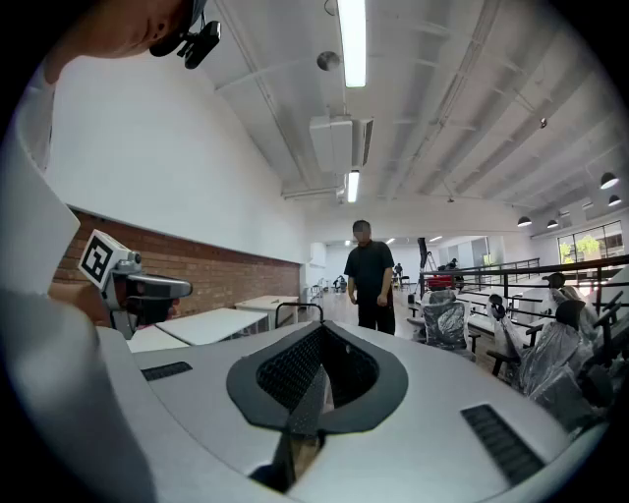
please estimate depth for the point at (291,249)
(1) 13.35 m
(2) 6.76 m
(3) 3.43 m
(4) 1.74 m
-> (3) 3.43 m
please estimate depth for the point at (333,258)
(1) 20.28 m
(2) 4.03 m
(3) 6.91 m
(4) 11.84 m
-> (3) 6.91 m
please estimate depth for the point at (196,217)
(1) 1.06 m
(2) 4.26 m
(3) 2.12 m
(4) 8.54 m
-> (1) 1.06 m
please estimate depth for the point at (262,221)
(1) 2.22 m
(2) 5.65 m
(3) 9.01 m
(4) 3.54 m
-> (1) 2.22 m
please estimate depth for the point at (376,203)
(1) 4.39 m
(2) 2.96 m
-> (1) 4.39 m
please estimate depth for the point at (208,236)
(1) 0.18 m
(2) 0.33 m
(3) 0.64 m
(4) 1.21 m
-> (4) 1.21 m
